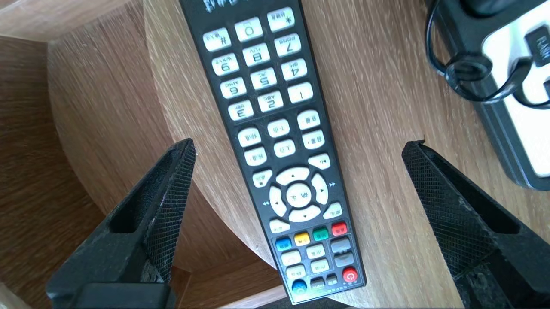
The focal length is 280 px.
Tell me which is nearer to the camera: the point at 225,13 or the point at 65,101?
the point at 225,13

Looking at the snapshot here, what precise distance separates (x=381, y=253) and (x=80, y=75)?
11.27 inches

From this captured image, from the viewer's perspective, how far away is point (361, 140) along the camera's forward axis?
15.9 centimetres

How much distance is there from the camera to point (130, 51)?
245mm

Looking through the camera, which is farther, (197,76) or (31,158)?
(31,158)

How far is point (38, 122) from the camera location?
243 millimetres

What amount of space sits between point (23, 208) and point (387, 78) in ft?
0.905

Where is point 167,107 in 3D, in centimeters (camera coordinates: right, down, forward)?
(-5.8, -2.6, 15.3)

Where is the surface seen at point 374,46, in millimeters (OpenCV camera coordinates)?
(53, -57, 144)

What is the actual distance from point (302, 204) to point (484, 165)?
0.113 meters

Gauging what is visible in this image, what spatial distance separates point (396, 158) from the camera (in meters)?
0.163

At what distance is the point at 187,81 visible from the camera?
0.150 m

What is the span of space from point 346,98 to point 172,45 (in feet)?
0.315

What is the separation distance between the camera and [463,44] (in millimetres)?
116

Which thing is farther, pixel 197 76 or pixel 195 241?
pixel 195 241

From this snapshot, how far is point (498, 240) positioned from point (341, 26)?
0.115 metres

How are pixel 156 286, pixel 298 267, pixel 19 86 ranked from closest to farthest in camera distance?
1. pixel 156 286
2. pixel 298 267
3. pixel 19 86

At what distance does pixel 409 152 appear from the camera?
0.360ft

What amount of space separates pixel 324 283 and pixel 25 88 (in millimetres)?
277

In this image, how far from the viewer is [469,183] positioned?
0.278 ft

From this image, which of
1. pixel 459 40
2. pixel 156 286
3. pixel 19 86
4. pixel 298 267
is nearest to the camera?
pixel 156 286

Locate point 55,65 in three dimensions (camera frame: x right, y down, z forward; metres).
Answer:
(-0.193, -0.081, 0.246)

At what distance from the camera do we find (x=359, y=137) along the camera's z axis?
6.24 inches
